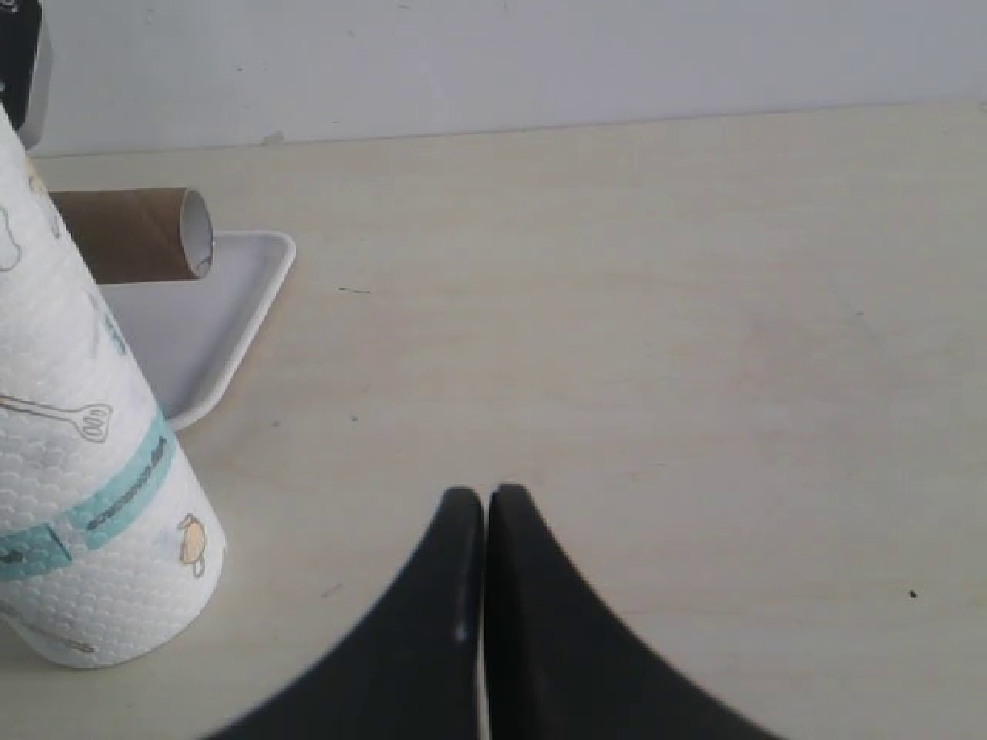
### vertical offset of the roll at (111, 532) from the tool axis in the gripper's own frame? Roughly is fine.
Shift 8cm down.

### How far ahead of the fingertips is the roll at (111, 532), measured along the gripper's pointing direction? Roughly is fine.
The roll at (111, 532): 12cm.

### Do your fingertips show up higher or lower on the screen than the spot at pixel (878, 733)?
In the picture, the fingertips appear higher than the spot at pixel (878, 733).

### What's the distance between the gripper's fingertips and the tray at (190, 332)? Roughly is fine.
37cm away.

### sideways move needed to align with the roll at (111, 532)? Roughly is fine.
Approximately 12cm to the left.

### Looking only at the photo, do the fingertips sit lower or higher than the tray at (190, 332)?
The fingertips are lower in the photo.

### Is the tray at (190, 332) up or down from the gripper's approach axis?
It's down.

